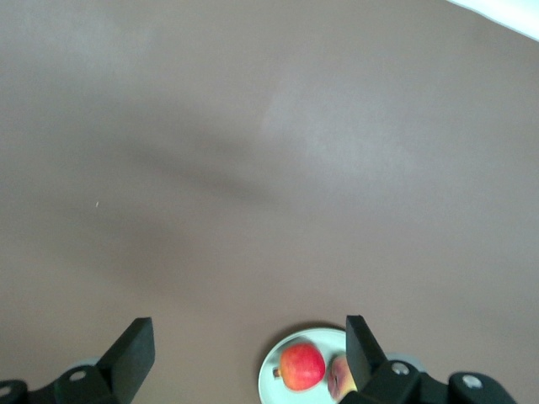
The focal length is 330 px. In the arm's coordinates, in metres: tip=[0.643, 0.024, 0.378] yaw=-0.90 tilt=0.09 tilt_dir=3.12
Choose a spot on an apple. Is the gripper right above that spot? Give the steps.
Apple: at (301, 365)
Going straight down, the gripper lands at: (275, 197)
Offset right in the image ≈ 0.040 m
Offset up in the image ≈ -0.252 m
Image right, in the arm's axes = (cos(yaw), sin(yaw)) = (cos(-0.90), sin(-0.90)) = (0.622, -0.783)
Image up, in the arm's axes = (-sin(yaw), cos(yaw)) = (0.783, 0.622)
Move = offset right · image right + offset up · image up = 0.040 · (0.622, -0.783) + (-0.252) · (0.783, 0.622) = (-0.172, -0.188) m
Target = tip + move = (0.643, 0.024) + (-0.172, -0.188) = (0.471, -0.164) m
Distance to move = √((-0.172)² + (-0.188)²) = 0.255 m
Lined up (within 0.02 m)? 0.255 ≥ 0.02, so no
